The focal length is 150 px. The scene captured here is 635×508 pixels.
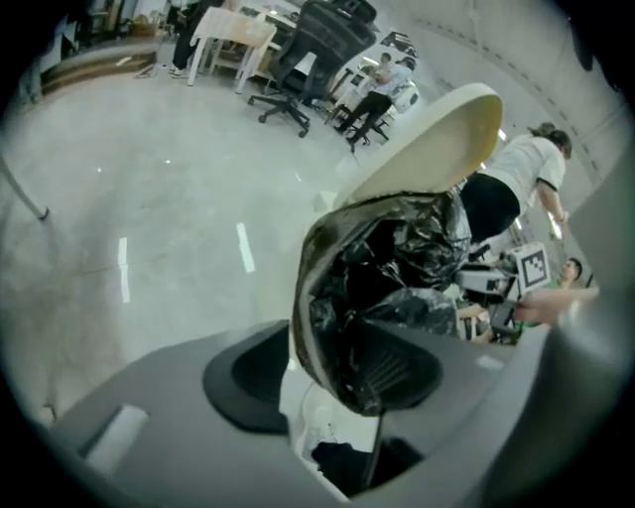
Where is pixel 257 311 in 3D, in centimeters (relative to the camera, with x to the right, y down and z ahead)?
(-20.4, 20.5, 45.6)

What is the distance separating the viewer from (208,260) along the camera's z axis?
0.429m

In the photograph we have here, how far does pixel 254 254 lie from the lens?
0.533 meters

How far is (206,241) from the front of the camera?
446 millimetres

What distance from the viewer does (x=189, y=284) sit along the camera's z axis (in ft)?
1.195

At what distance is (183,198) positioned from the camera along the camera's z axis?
43.6 cm

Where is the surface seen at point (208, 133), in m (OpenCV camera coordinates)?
(-0.633, -0.671, 0.613)

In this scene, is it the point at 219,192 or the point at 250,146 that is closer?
the point at 219,192

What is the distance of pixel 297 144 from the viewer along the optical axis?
1.063 metres

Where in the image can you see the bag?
[397,267]

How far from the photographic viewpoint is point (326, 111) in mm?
2173

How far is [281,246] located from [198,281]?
1.093ft

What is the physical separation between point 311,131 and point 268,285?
1.631 m

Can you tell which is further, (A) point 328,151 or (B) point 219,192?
(A) point 328,151

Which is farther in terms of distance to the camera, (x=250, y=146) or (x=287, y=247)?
(x=250, y=146)

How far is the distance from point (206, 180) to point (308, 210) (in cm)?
51.7

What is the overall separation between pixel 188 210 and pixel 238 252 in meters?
0.253

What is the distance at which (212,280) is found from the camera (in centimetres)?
41.4
